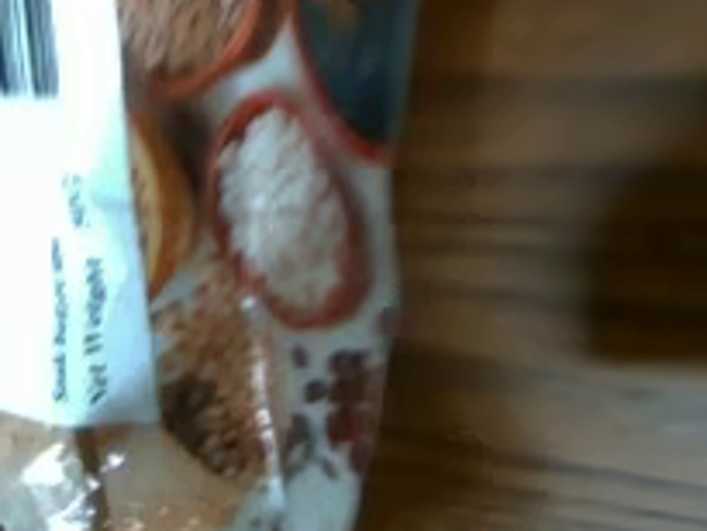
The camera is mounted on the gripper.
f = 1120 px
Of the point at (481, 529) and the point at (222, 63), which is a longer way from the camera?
The point at (481, 529), it's more distant.
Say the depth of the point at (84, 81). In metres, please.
Estimated at 0.095 metres.
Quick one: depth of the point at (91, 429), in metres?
Close to 0.108 metres.
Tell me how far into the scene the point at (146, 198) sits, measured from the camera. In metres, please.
It's 0.098 metres away.
